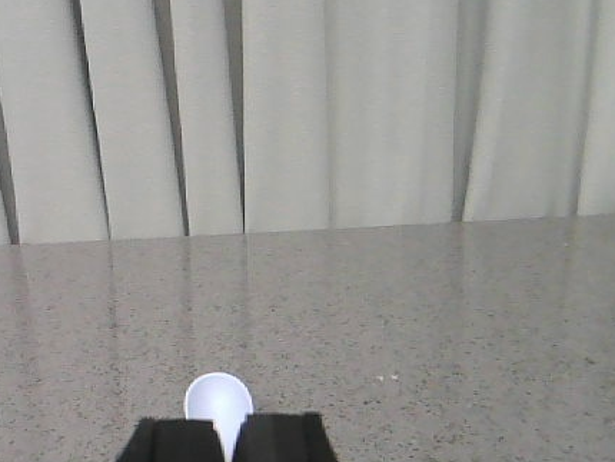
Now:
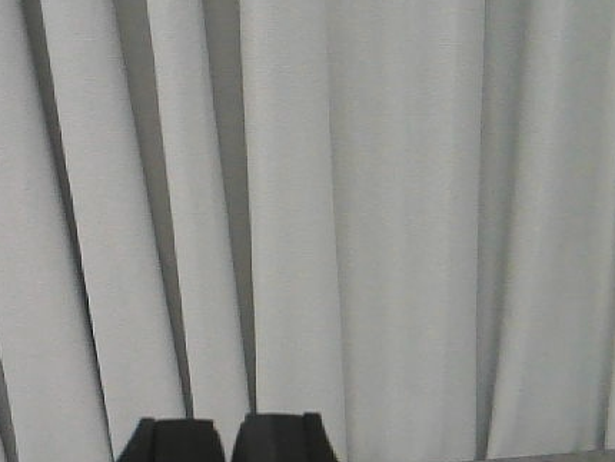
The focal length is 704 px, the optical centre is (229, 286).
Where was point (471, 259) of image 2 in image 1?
[455, 6]
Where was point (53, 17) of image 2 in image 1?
out of view
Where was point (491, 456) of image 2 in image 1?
[467, 218]
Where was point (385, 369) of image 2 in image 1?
[369, 128]
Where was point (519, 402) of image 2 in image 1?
[496, 161]
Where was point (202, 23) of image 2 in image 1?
out of view
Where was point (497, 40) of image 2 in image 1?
out of view
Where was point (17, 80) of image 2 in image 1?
out of view
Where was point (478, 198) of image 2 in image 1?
out of view
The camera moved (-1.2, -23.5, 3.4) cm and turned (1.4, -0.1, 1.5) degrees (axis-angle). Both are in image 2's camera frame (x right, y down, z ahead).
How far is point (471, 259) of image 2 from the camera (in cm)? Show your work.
Same point in image 1: (455, 6)
Lens distortion: small
Corrected for the turn = (455, 6) rotated by (-1.4, 0.1, -1.5) degrees = (447, 20)
Disparity in y = 20 - 259 = -239 px
Pixels from centre = 20 - 286 = -266 px
Depth = (focal length × move down - pixels from centre × move ahead) / disparity = (704 × (-23.5) - (-266) × 3.4) / (-239) = (-16544 - (-904.4)) / (-239) = -15639.6 / (-239) = 65.4 cm
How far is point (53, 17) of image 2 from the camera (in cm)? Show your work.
Same point in image 1: out of view, so can't triangulate
Estimated depth ≈ 56.8 cm
